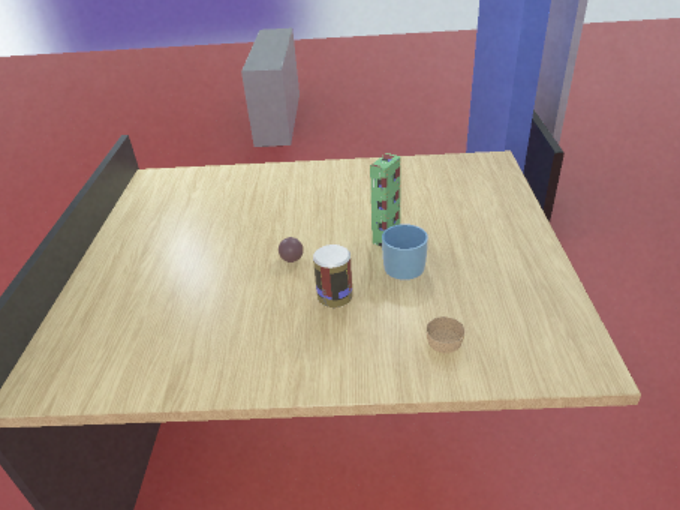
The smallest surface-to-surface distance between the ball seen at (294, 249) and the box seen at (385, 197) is 6.4 inches.
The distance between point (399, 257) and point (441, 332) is 7.4 inches.
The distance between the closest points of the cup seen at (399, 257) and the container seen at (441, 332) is 6.1 inches.
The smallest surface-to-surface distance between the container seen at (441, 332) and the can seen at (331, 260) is 6.9 inches.
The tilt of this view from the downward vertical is 54 degrees.
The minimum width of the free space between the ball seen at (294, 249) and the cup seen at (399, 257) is 7.1 inches.
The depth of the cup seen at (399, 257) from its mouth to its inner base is 3.1 inches.
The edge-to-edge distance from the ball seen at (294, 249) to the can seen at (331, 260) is 4.1 inches.
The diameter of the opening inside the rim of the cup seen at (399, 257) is 3.5 inches.
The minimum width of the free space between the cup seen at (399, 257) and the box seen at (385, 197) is 1.4 inches.
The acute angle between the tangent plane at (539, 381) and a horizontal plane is 0 degrees.
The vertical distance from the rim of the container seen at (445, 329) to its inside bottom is 1.0 inches.
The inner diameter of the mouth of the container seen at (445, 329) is 2.7 inches.
